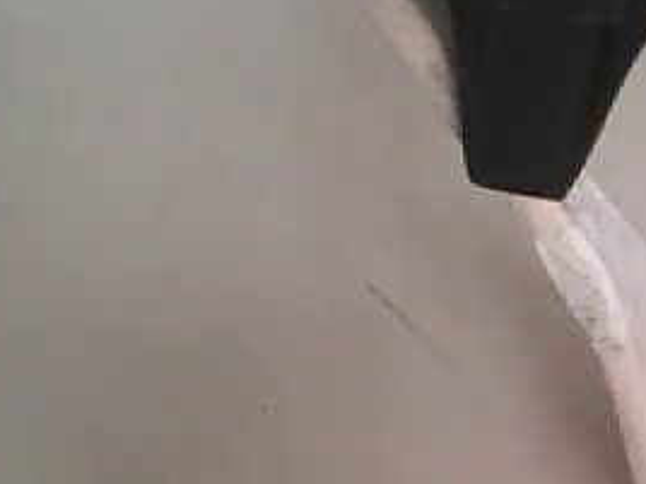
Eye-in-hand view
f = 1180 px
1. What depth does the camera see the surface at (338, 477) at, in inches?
12.5
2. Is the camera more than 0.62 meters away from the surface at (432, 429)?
nope
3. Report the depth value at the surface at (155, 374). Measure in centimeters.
34.0
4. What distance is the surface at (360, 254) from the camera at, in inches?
15.9
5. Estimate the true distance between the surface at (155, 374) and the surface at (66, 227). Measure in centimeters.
7.3
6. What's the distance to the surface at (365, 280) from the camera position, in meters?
0.390
